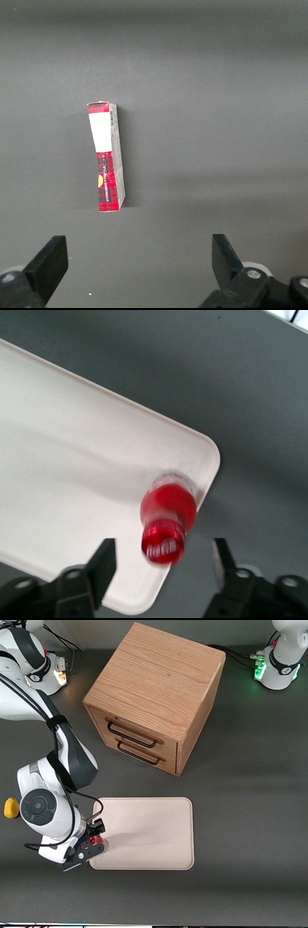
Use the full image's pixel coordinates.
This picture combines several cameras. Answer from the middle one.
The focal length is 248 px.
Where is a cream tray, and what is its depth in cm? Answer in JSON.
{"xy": [45, 457], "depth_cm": 32.6}
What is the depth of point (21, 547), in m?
0.34
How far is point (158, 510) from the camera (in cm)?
19.1
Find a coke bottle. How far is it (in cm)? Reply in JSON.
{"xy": [169, 515], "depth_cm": 17.3}
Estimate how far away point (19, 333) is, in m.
0.31
